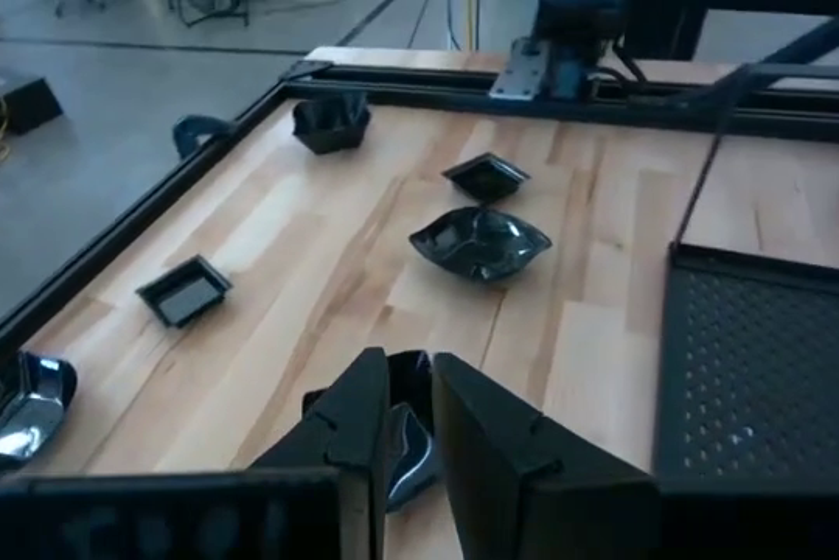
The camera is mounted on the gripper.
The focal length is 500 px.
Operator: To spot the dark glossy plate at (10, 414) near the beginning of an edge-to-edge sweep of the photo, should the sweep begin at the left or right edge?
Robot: left
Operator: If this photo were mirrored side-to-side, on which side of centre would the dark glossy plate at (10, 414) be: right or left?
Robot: right
